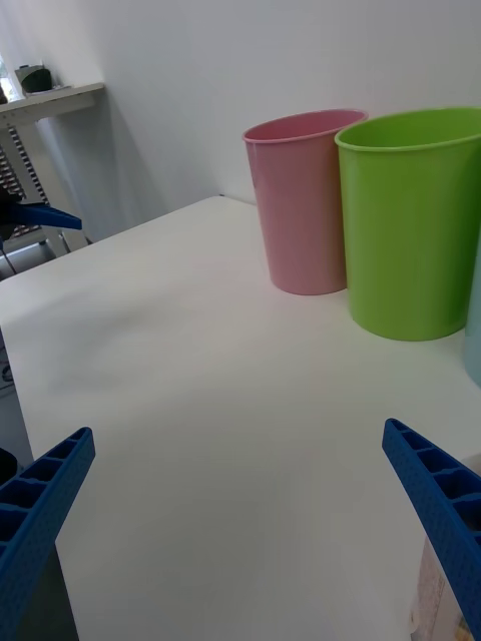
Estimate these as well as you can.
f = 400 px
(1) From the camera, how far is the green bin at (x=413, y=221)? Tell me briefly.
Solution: 37.7 cm or so.
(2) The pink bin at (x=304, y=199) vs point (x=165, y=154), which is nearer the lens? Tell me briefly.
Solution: It's the pink bin at (x=304, y=199).
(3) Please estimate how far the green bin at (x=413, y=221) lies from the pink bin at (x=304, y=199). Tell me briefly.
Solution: Looks like 16.0 cm.
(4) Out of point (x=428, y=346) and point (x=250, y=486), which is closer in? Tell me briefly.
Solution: Point (x=250, y=486) is closer to the camera.
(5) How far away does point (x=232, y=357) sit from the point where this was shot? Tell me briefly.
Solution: About 50.3 cm from the camera.
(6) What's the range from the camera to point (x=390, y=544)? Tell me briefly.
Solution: I'd estimate 28.9 cm.
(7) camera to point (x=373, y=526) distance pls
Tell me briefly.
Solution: I'd estimate 30.1 cm.
